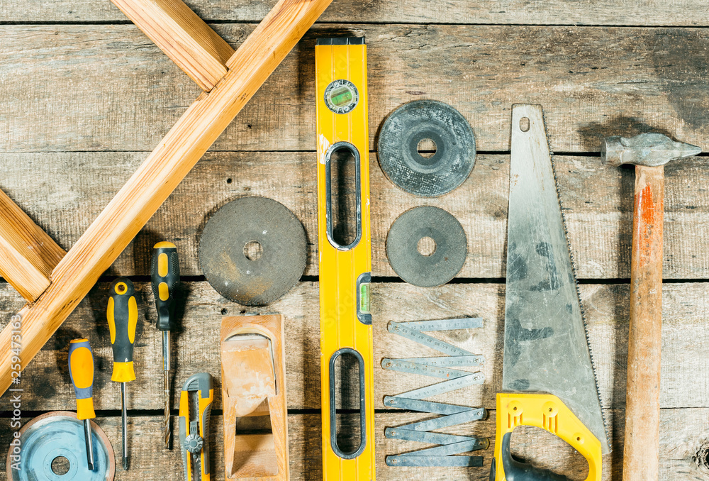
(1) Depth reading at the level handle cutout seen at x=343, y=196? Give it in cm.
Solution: roughly 65.4 cm
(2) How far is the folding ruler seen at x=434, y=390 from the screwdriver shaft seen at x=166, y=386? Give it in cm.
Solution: roughly 30.4 cm
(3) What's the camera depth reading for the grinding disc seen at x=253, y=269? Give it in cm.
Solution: roughly 64.0 cm
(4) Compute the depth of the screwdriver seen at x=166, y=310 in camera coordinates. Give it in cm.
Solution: roughly 61.7 cm
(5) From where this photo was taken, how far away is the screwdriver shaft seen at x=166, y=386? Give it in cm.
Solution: roughly 62.6 cm
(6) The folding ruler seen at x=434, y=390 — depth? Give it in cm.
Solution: roughly 65.3 cm
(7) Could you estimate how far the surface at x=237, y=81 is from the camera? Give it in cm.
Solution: roughly 56.0 cm
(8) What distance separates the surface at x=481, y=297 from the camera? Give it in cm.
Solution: roughly 66.0 cm
